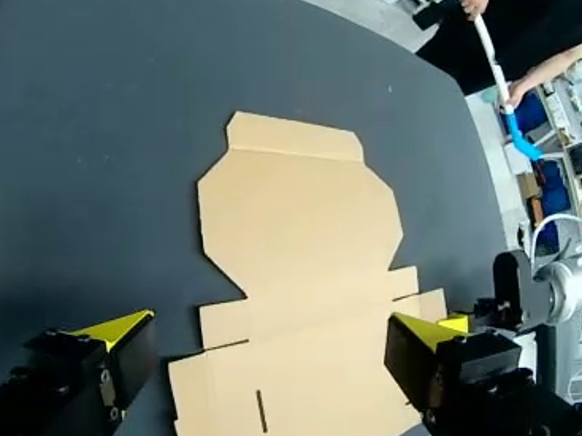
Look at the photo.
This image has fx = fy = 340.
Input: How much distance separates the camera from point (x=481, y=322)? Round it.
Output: About 38 cm.
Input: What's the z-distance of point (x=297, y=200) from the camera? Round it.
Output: About 34 cm.
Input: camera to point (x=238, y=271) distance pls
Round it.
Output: About 28 cm.
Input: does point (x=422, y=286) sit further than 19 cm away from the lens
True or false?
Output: True.
